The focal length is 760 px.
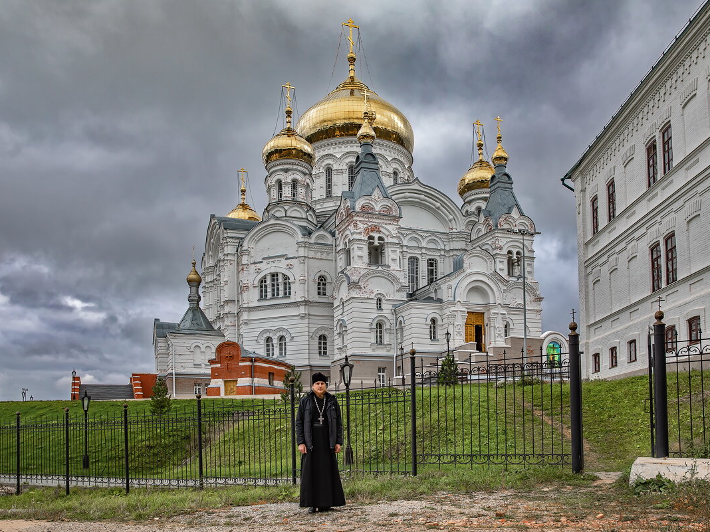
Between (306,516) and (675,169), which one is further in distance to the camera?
(675,169)

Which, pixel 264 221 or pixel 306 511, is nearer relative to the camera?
pixel 306 511

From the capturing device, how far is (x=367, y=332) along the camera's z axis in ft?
119

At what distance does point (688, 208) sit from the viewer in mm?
17465

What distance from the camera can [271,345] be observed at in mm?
39903

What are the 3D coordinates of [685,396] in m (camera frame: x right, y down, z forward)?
(6.04, 2.38, 13.73)

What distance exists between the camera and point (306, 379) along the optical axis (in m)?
38.6

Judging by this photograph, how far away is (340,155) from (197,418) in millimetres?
35007

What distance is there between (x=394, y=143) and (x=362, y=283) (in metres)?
14.3

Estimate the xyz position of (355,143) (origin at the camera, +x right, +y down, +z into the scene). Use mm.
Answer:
(63, -7567, 46721)

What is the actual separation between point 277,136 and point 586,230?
2490 cm

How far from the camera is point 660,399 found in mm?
8620

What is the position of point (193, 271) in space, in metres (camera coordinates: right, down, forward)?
(-9.86, 0.32, 46.13)

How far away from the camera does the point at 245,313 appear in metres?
40.2

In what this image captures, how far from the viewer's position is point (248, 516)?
8.22m

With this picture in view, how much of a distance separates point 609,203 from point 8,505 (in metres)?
17.7

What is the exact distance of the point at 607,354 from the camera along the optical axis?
71.8 ft

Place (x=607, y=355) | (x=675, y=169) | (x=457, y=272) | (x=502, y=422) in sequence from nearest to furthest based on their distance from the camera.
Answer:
1. (x=502, y=422)
2. (x=675, y=169)
3. (x=607, y=355)
4. (x=457, y=272)

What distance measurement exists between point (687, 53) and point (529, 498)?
13.6 metres

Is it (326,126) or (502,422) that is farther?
(326,126)

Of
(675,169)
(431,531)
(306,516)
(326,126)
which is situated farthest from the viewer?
(326,126)

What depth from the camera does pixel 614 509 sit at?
7094mm

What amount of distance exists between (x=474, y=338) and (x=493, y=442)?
23230mm
